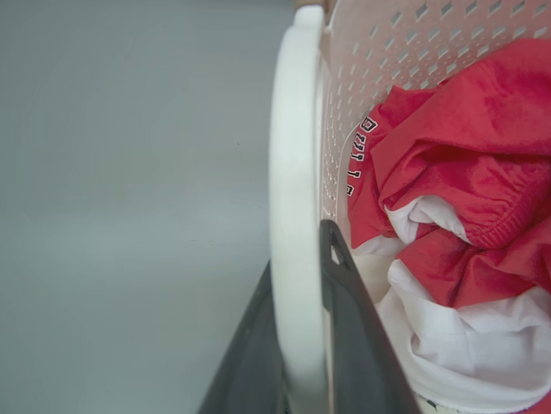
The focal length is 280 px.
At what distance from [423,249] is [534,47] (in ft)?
0.412

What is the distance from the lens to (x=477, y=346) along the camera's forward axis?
13.7 centimetres

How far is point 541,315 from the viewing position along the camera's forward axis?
0.126m

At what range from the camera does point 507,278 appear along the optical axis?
0.462 ft

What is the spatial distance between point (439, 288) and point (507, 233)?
0.048 meters

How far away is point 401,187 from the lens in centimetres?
16.3

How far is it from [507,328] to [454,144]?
0.105m

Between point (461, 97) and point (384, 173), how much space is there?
58mm

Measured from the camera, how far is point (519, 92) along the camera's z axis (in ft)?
0.463

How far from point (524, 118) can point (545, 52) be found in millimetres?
35

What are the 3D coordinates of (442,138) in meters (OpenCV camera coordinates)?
(0.091, -0.038, 0.146)

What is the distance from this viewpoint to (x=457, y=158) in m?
0.158

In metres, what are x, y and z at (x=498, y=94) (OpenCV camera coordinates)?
(0.124, -0.063, 0.144)

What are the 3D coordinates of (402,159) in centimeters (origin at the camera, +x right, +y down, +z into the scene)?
(7.5, -2.8, 16.0)

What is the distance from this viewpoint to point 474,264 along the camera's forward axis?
0.146 m

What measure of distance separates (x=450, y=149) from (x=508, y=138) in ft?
0.098

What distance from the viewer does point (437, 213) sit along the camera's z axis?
0.159 metres

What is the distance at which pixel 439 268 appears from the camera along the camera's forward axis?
160 millimetres
